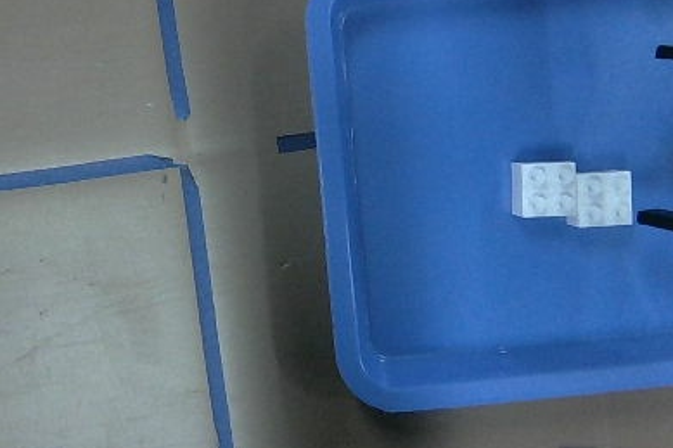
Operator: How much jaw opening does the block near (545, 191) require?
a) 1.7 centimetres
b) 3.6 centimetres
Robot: b
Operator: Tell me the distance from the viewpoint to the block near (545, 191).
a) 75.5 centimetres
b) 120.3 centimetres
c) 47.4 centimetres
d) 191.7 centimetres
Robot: c
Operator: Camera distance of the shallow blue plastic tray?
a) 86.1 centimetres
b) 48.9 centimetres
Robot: b
